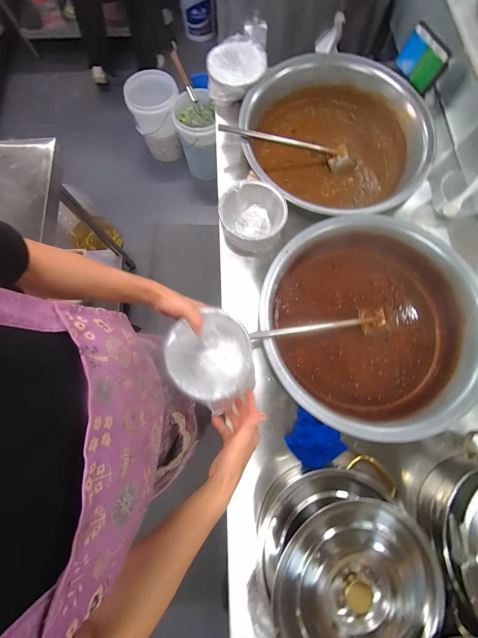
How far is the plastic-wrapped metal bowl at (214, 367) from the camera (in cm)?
46.7
